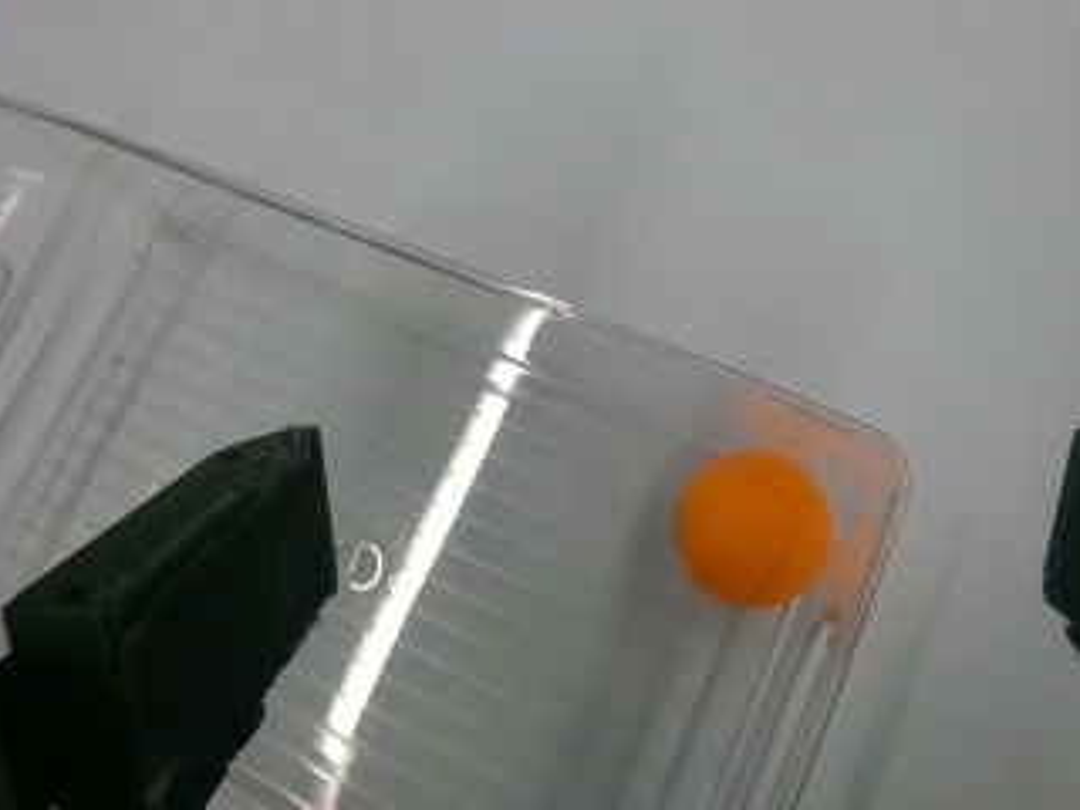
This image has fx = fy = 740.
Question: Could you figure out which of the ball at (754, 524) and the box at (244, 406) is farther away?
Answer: the box

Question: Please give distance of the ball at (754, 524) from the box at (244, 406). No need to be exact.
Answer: 17 cm

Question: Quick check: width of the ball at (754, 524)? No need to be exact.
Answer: 4 cm

